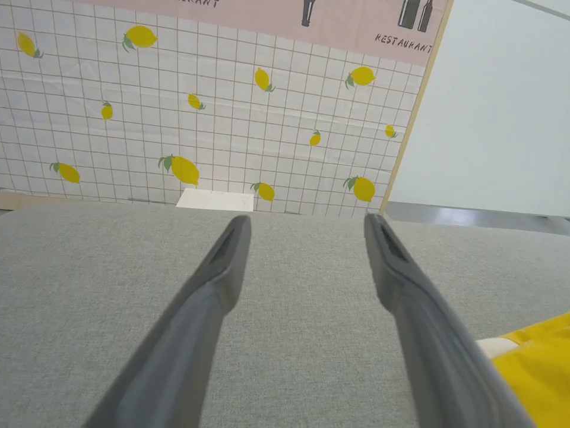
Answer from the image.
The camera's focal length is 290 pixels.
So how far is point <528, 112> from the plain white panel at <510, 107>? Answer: 9.1 centimeters
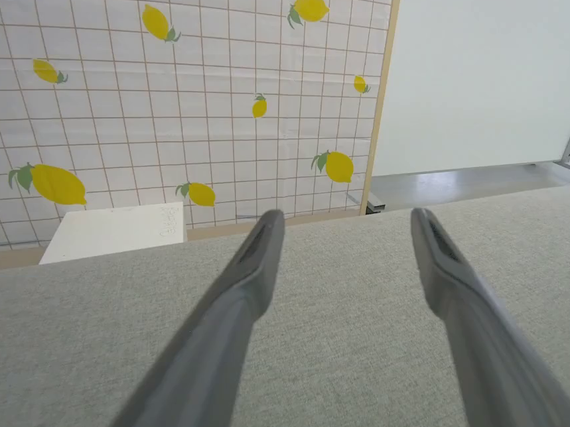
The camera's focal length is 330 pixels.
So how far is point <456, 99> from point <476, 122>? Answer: 15.1 centimeters
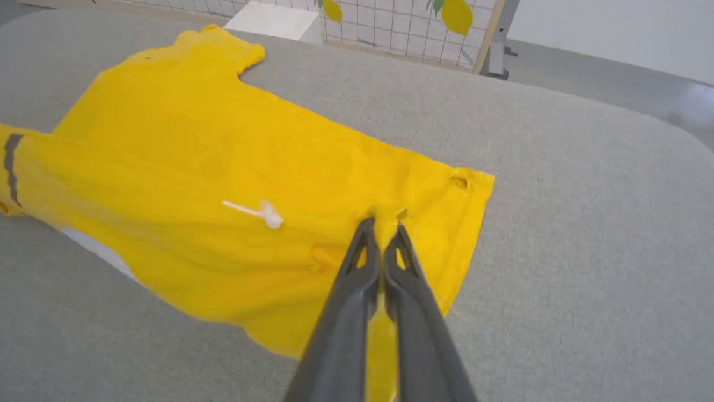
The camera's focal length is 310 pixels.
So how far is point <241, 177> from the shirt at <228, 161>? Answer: 2.3 centimeters
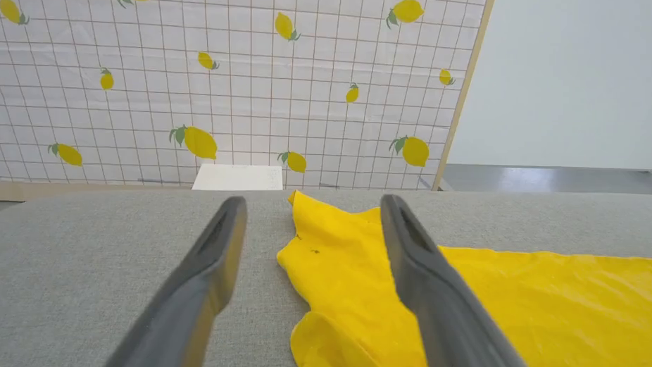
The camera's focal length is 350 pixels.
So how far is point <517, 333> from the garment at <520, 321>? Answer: 1.4 centimeters
